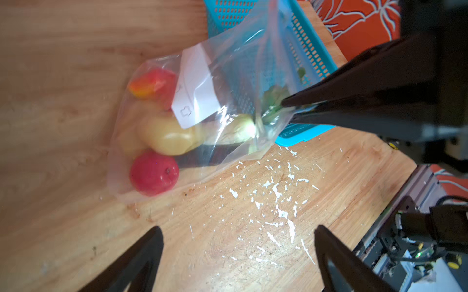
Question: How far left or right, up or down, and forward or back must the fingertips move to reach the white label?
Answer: Left 4.4 centimeters, up 5.7 centimeters and forward 12.4 centimeters

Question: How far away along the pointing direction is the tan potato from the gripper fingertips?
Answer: 12.3 centimeters

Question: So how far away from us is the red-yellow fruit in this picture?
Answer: 24.7 centimeters

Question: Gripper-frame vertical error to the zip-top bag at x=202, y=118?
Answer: Up 2.3 centimeters

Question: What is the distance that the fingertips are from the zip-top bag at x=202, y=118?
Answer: 12.8 centimeters

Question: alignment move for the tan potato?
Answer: Left 8.5 centimeters and up 0.1 centimeters

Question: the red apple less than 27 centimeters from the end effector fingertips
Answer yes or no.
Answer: Yes

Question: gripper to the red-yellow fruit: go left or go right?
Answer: Left

